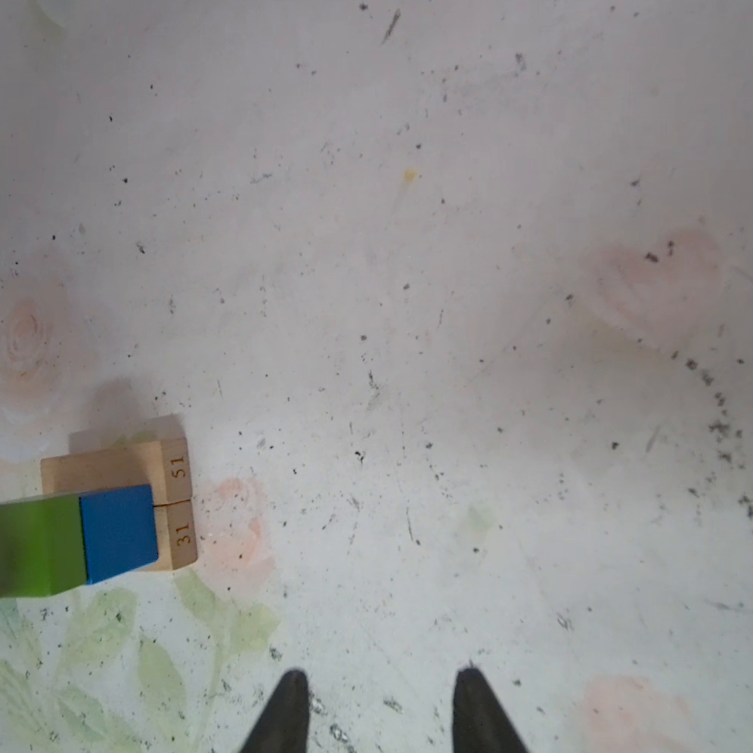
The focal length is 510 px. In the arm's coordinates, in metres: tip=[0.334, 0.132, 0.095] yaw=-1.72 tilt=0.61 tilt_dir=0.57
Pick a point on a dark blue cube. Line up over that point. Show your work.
Dark blue cube: pixel (116, 530)
Where the gripper would land: (478, 563)
Offset right in the picture ≈ -0.128 m
Offset up in the picture ≈ 0.006 m
Picture right, in the arm's axes = (cos(yaw), sin(yaw)) = (cos(-1.72), sin(-1.72)) = (-0.149, -0.989)
Picture up, in the arm's axes = (-sin(yaw), cos(yaw)) = (0.989, -0.149)
Move = offset right * picture right + offset up * picture up = -0.128 * (-0.149, -0.989) + 0.006 * (0.989, -0.149) = (0.025, 0.126) m
Target = tip + move = (0.334, 0.132) + (0.025, 0.126) = (0.359, 0.258) m
Distance to move = sqrt(0.025^2 + 0.126^2) = 0.128 m
Lined up before moving (within 0.02 m)? 0.128 >= 0.02, so no
